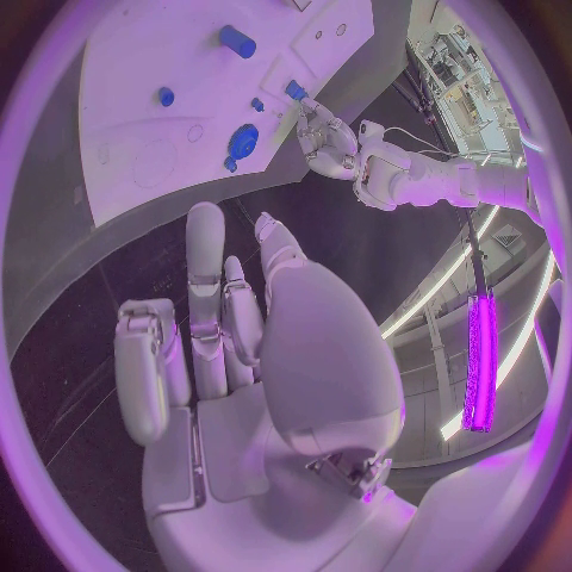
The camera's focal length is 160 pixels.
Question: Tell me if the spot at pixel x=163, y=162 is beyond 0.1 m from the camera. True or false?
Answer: True.

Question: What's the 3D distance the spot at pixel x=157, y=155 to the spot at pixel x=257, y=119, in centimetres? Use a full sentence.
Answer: The segment joining the spot at pixel x=157, y=155 and the spot at pixel x=257, y=119 has a length of 17.5 cm.

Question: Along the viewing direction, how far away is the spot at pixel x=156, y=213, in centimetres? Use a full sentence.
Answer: The spot at pixel x=156, y=213 sits 22.1 cm from the camera.

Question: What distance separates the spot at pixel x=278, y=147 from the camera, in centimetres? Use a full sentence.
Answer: The spot at pixel x=278, y=147 sits 35.2 cm from the camera.

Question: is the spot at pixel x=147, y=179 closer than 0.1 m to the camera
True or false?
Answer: False.

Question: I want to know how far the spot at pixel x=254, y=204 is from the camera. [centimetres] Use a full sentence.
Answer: Measured from the camera, the spot at pixel x=254, y=204 is 92.8 cm away.

